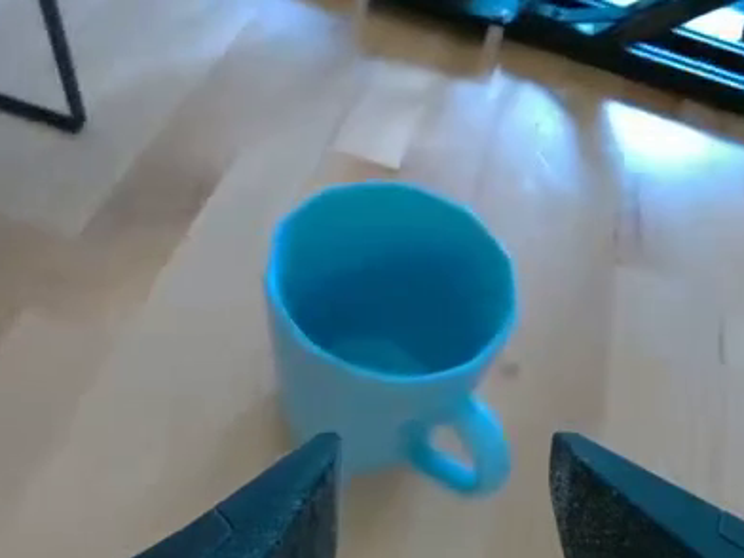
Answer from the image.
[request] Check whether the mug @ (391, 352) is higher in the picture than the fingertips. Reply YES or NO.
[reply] YES.
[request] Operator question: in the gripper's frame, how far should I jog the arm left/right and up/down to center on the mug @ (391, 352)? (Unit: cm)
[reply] The sideways and vertical offset from the gripper's axis to the mug @ (391, 352) is 0.9 centimeters left and 4.9 centimeters down.
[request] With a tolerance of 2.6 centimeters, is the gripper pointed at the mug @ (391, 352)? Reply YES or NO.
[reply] NO
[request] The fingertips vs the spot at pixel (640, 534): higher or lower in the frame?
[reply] In the frame, the fingertips appear higher than the spot at pixel (640, 534).
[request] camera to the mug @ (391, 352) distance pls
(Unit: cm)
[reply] The depth at the mug @ (391, 352) is 30.2 centimeters.
